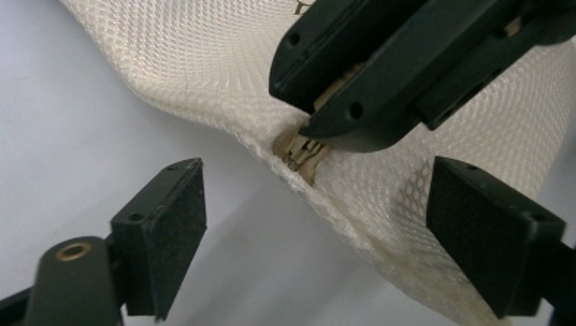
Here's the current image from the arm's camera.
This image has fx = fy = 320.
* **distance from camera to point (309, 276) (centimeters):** 12
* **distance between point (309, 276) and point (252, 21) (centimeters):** 14
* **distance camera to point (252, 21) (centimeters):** 18
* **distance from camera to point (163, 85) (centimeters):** 14
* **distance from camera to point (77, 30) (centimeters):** 17
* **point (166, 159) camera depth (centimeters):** 14
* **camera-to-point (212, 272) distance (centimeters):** 12
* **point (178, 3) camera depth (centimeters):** 16
